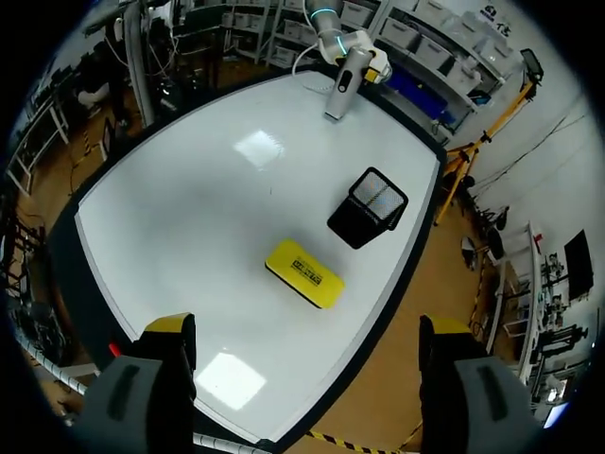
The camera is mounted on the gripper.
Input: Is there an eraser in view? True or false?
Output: True
